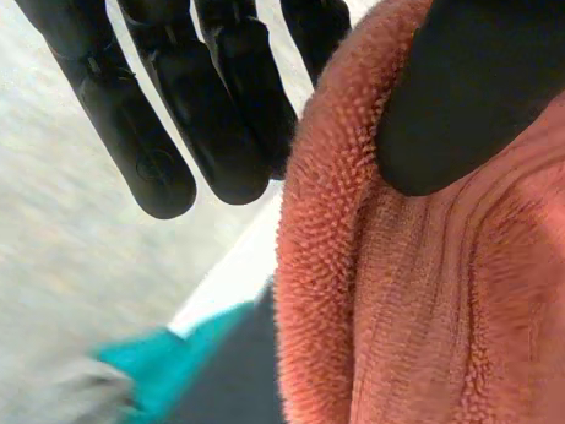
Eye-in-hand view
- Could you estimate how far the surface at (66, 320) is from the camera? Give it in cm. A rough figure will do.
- Approx. 60 cm
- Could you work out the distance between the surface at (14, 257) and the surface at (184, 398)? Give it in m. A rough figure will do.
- Approx. 0.32 m
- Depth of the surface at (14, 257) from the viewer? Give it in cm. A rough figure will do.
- Approx. 57 cm
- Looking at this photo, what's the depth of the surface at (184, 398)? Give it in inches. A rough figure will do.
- Approx. 15 in
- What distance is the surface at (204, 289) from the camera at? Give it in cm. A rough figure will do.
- Approx. 65 cm
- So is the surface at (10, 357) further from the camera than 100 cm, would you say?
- No
